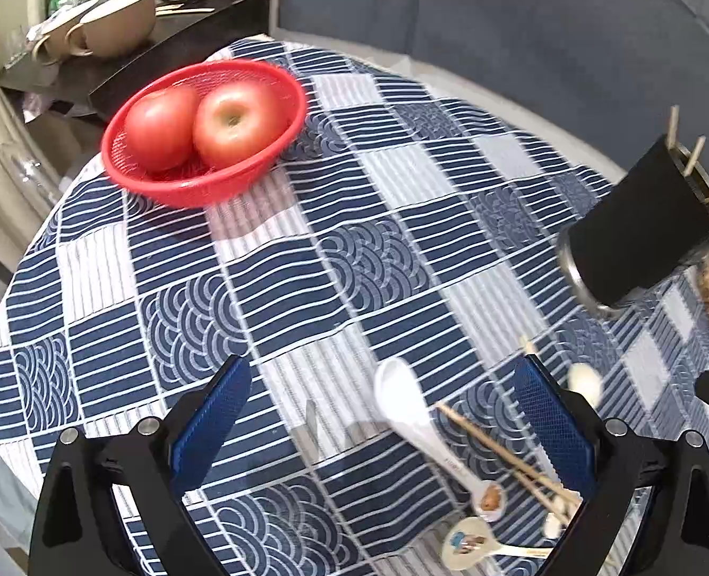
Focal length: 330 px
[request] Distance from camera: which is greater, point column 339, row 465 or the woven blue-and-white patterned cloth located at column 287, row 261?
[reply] The woven blue-and-white patterned cloth located at column 287, row 261.
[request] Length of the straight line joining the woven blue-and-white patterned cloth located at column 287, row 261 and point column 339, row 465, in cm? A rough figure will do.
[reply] 14 cm.
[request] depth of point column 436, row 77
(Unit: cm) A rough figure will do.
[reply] 41 cm.
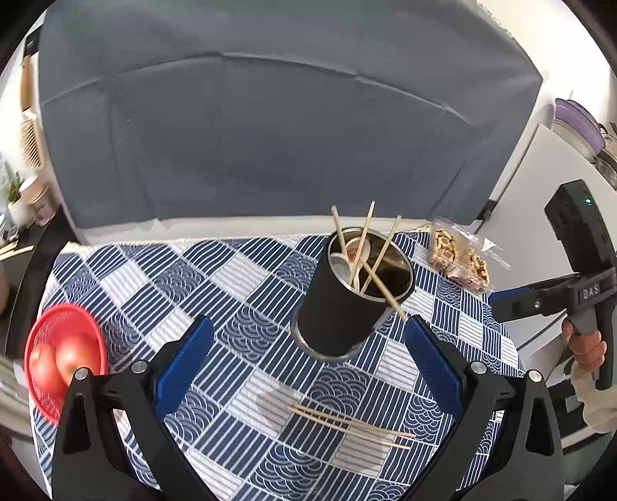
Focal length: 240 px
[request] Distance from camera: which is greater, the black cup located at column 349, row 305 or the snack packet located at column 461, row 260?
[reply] The snack packet.
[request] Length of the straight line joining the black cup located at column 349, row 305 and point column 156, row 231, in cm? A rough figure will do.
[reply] 43 cm.
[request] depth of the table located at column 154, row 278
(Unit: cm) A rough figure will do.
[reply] 34 cm.
